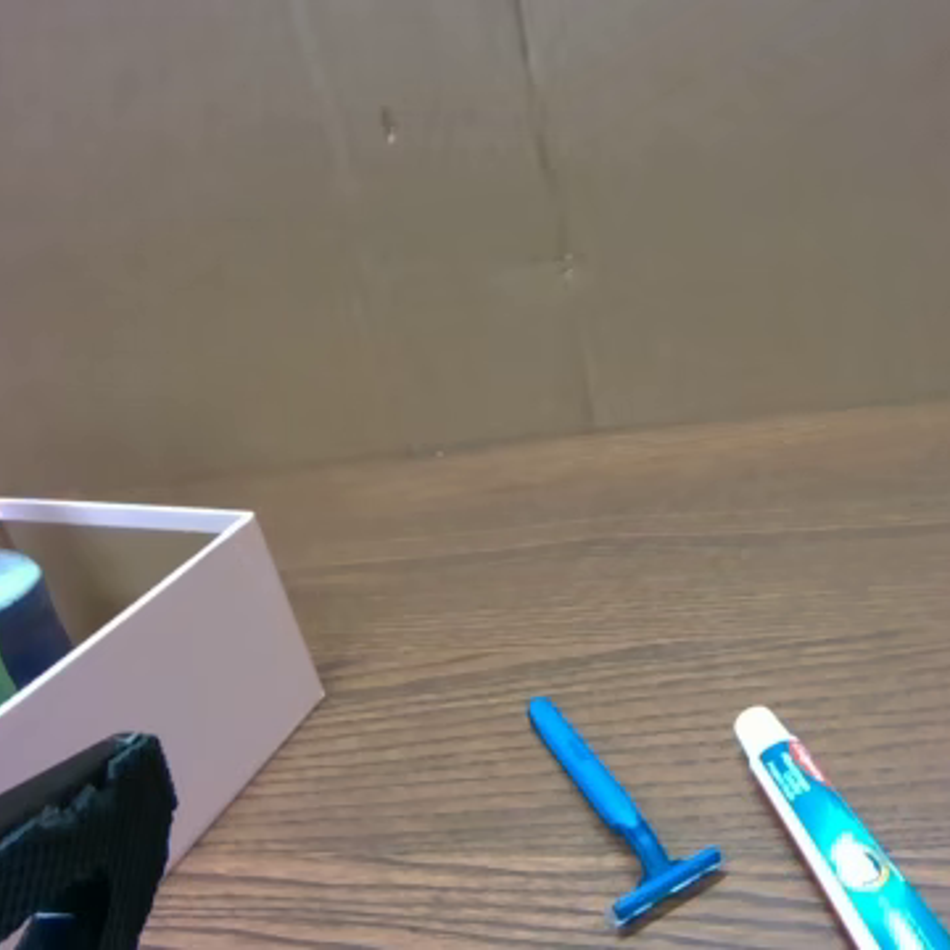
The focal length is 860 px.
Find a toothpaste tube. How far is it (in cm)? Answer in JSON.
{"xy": [880, 909], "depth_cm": 25.0}
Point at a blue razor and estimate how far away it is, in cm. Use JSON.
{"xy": [668, 874], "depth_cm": 28.3}
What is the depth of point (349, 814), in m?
0.34
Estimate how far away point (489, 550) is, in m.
0.52
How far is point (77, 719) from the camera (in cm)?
27.1
